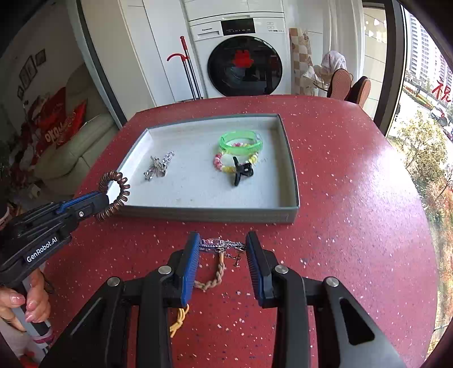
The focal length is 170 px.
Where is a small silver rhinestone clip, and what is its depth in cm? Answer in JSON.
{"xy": [158, 168], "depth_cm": 29.6}
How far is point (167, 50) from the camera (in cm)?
85.3
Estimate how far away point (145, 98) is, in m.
0.875
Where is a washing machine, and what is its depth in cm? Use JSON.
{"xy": [243, 51], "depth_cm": 82.0}
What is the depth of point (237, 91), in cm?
107.8
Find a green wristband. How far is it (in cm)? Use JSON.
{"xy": [247, 150], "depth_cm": 26.1}
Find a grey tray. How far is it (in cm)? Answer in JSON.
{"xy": [192, 192], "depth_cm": 25.6}
